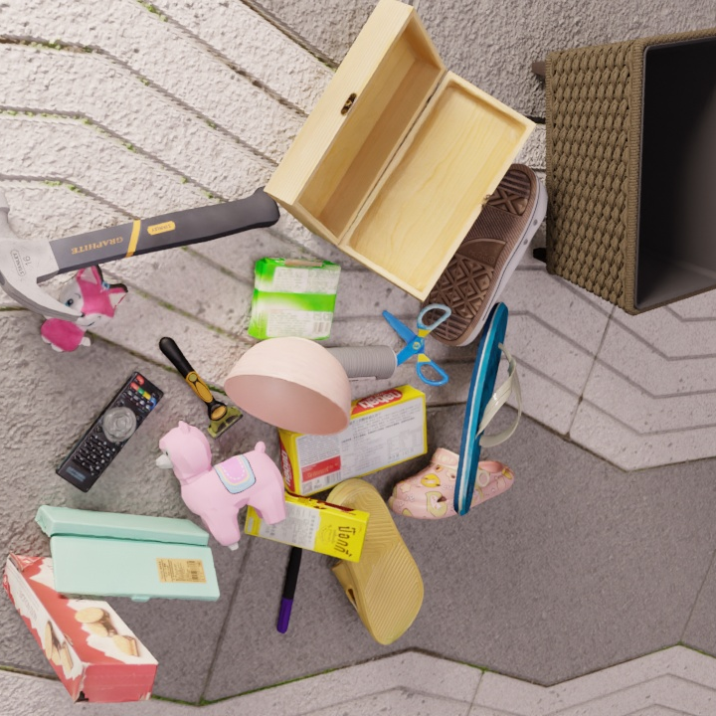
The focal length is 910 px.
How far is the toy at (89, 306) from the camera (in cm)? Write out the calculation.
Edge pixels: (101, 269), (48, 345)
Actual size parallel to the image plane: about 9.5 cm
Size in the image = sqrt((101 - 48)^2 + (345 - 269)^2) = 93 px
Distance = focal length * actual size / size in the image = 910 * 9.5 / 93 = 93.0 cm
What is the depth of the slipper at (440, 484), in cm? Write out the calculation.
Edge pixels: (392, 511), (502, 463)
Actual size parallel to the image plane: about 16.6 cm
Size in the image = sqrt((502 - 392)^2 + (511 - 463)^2) = 120 px
Distance = focal length * actual size / size in the image = 910 * 16.6 / 120 = 125.9 cm
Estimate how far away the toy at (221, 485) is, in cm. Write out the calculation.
Edge pixels: (160, 437), (237, 545)
Actual size parallel to the image plane: about 15.4 cm
Size in the image = sqrt((237 - 160)^2 + (545 - 437)^2) = 133 px
Distance = focal length * actual size / size in the image = 910 * 15.4 / 133 = 105.4 cm
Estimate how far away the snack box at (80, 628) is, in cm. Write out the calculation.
Edge pixels: (9, 554), (133, 701)
Actual size parallel to the image plane: about 19.2 cm
Size in the image = sqrt((133 - 9)^2 + (701 - 554)^2) = 192 px
Distance = focal length * actual size / size in the image = 910 * 19.2 / 192 = 91.0 cm
